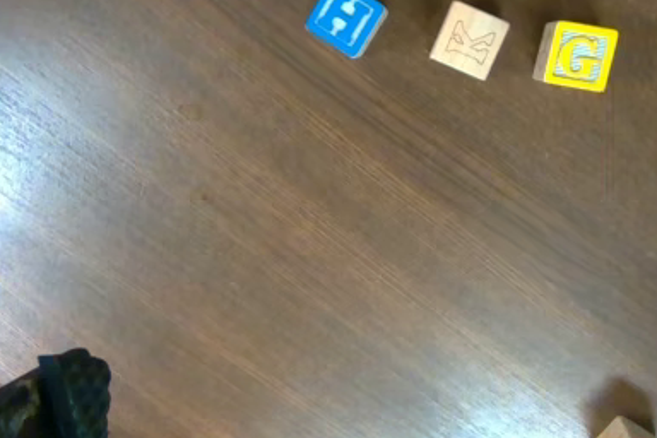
Turn the picture a full 360 degrees. Is the wooden cube at x=474, y=31 now to the left or right of the blue-faced cube at x=349, y=14?
right
Which direction, right or left from the camera's perspective, does the wooden cube at x=474, y=31 travel if someone pushes it directly toward the blue-faced cube at x=349, y=14?
left
